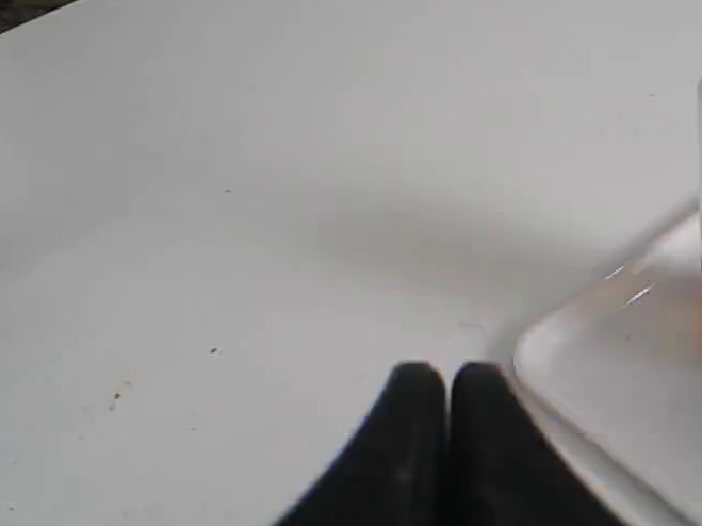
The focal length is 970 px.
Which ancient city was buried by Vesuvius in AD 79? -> Pompeii
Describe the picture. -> A dark, blurry gripper reaches over a white surface with a few small specks, with a pale, pinkish tray partly in view at the right.
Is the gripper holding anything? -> No, the dark gripper fingers don't appear to be holding anything.
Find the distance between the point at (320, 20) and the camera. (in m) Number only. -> 0.885
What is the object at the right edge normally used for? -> Holding or carrying things
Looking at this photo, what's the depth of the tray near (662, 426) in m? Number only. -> 0.454
